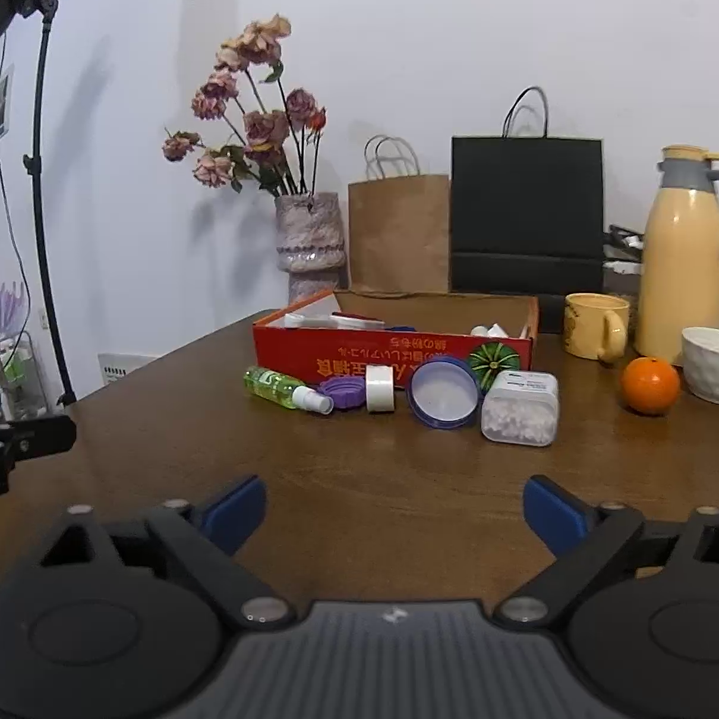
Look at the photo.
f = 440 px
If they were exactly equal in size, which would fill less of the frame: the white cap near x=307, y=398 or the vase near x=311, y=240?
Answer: the vase
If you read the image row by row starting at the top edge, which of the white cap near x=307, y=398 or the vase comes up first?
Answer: the vase
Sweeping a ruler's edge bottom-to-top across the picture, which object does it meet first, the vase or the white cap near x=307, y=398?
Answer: the white cap
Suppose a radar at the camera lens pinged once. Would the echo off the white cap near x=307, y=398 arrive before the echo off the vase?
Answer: yes
